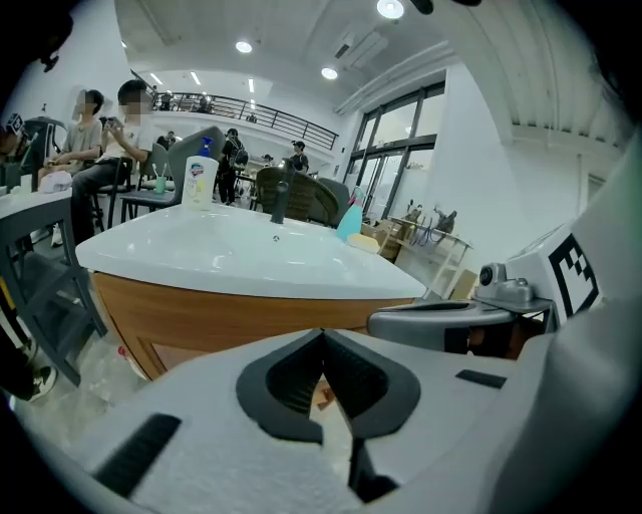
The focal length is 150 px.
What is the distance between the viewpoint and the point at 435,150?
2.00 m

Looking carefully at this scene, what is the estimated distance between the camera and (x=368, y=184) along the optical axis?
4.04 meters

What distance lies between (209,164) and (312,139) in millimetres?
6110

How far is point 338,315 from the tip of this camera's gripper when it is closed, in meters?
0.13

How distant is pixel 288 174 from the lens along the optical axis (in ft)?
1.31

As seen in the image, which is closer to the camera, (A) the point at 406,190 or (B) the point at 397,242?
(B) the point at 397,242

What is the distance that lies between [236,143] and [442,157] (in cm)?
363.7

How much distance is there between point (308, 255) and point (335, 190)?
4.015ft

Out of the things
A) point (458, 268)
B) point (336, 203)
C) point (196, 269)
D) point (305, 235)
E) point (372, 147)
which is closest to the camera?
point (196, 269)

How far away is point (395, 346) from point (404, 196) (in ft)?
11.97

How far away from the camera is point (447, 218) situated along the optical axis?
1277 millimetres

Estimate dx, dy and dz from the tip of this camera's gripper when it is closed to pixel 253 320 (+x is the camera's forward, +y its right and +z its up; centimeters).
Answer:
(6.6, -9.3, -3.3)

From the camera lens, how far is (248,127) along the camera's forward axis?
3.92 meters

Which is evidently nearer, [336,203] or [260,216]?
[260,216]

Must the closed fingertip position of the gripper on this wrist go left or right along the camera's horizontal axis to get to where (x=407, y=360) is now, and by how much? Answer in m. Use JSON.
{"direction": "right", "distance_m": 0.030}

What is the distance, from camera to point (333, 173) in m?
5.09

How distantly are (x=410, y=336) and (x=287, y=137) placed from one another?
6155mm

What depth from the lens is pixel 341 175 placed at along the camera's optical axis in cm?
496.0

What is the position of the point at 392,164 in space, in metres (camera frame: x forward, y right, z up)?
(3.323, 1.866, 2.282)

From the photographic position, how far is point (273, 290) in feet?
0.56

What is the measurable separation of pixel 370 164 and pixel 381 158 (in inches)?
18.92

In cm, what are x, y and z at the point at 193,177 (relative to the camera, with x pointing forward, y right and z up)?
(29.8, -32.7, 19.7)

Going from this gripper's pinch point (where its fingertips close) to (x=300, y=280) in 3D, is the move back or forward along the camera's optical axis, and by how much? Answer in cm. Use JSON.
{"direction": "forward", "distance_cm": 7.6}

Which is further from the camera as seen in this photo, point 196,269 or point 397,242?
point 397,242

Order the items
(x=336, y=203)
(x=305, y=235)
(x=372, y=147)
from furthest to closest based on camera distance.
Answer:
(x=372, y=147), (x=336, y=203), (x=305, y=235)

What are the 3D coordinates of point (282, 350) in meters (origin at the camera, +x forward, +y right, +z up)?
(0.067, -0.019, -0.049)

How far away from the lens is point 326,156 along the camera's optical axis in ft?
17.38
